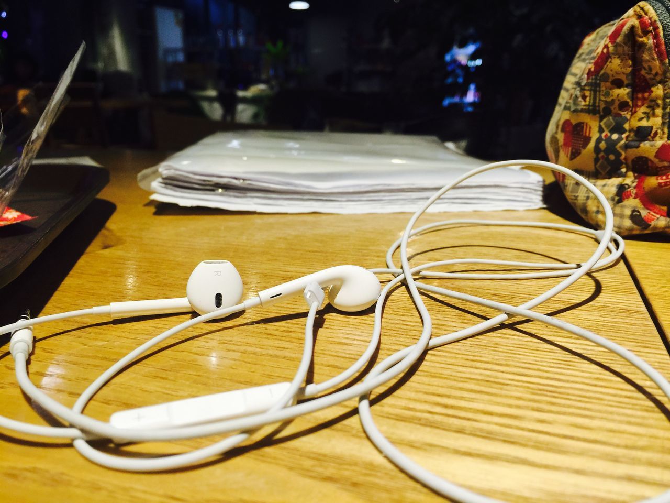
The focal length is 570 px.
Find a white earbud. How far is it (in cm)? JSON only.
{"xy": [199, 294], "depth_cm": 15.2}
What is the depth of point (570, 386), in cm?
12.9
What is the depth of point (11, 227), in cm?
17.3
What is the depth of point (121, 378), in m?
0.130
